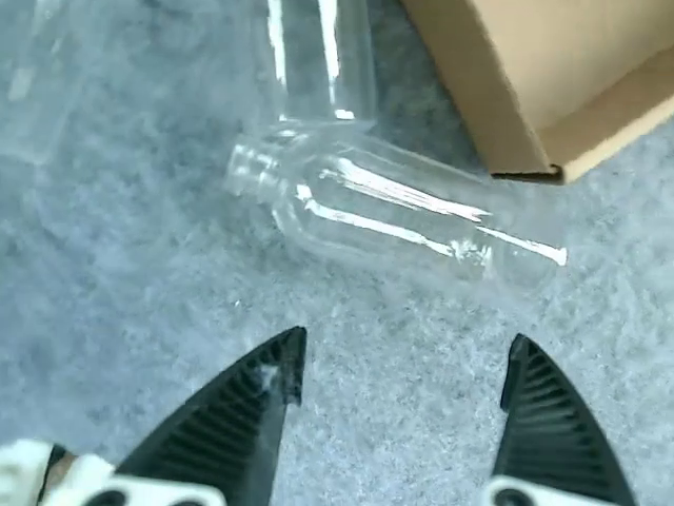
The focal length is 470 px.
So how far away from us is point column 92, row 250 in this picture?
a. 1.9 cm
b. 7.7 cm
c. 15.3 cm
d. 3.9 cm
c
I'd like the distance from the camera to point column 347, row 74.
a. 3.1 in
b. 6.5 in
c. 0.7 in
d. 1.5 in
b
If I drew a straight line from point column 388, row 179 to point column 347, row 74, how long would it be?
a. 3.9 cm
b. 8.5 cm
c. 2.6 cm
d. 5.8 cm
a
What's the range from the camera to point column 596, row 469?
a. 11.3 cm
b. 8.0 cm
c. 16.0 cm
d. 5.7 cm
b
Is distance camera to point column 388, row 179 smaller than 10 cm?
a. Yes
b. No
b
